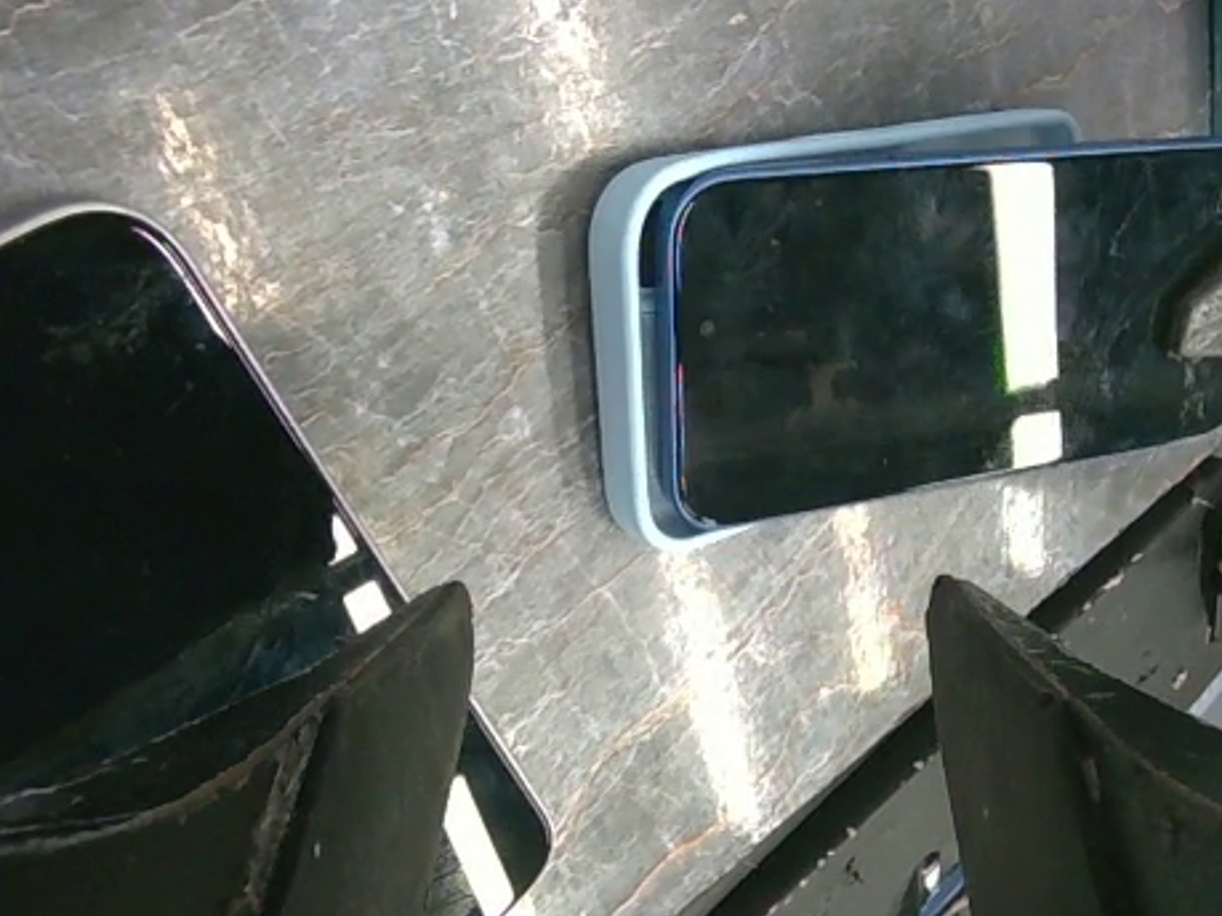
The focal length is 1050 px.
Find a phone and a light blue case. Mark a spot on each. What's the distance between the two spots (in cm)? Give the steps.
Phone: at (882, 328), depth ≈ 20.8 cm
Light blue case: at (621, 310), depth ≈ 18.4 cm
Gap across the image ≈ 5.0 cm
Depth gap = 20.8 − 18.4 = 2.4 cm
Distance = √(gap across the image² + depth gap²) = √(5.0² + 2.4²) = 5.5 cm
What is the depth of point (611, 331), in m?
0.187
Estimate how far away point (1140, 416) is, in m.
0.242
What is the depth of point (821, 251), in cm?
19.6
